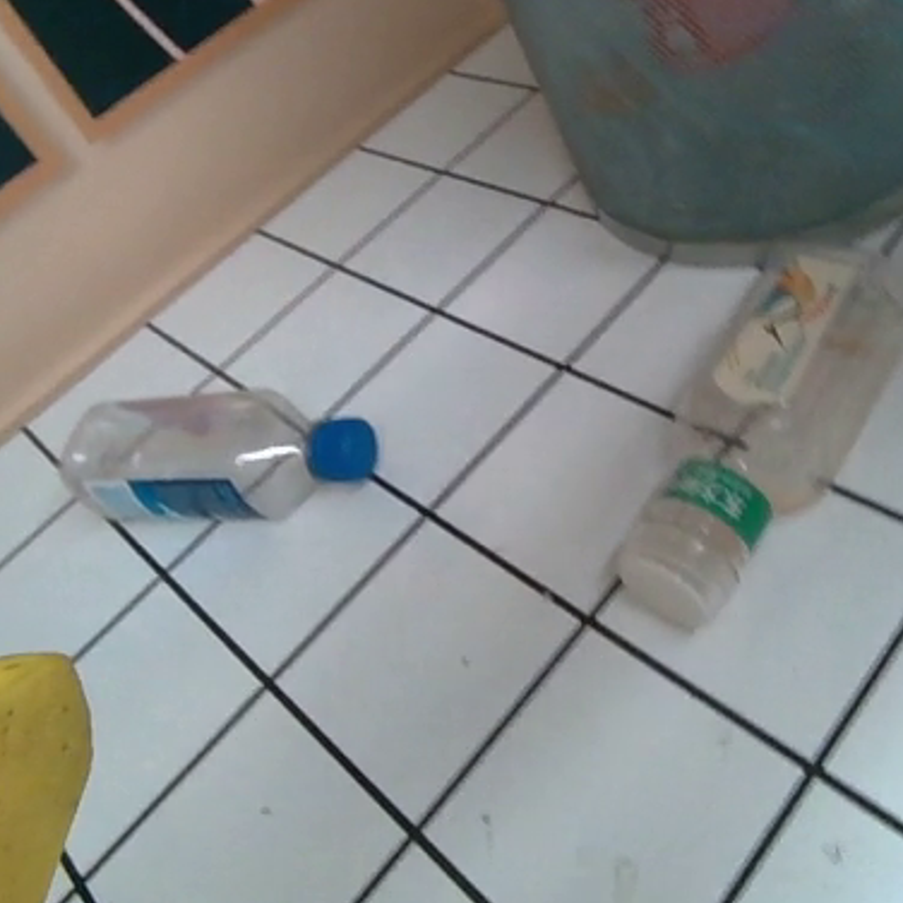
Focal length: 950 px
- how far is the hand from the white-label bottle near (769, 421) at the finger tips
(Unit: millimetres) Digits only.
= 267
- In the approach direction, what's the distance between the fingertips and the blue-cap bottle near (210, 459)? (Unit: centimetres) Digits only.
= 30.7
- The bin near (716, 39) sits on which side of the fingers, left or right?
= right
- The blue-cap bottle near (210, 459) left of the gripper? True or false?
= true
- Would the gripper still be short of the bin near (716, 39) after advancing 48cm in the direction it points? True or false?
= false
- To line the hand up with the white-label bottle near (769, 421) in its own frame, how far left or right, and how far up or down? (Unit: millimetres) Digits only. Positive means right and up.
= (88, -101)
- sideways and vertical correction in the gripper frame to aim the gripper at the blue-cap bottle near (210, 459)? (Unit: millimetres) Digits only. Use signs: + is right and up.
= (-148, -168)
